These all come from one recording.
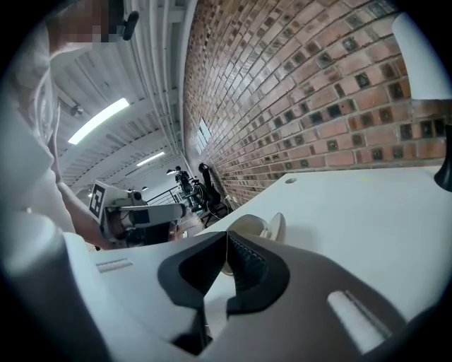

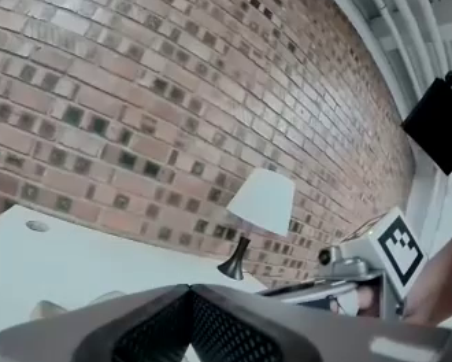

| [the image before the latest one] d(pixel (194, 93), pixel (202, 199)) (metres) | 1.62 |
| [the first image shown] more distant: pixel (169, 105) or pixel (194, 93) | pixel (169, 105) |
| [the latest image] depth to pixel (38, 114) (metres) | 0.38 |
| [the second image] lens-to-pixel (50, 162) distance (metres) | 0.42 |
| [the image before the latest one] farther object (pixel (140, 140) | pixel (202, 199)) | pixel (140, 140) |
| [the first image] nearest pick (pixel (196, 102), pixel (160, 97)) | pixel (196, 102) |
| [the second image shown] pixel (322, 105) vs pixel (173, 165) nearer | pixel (173, 165) |
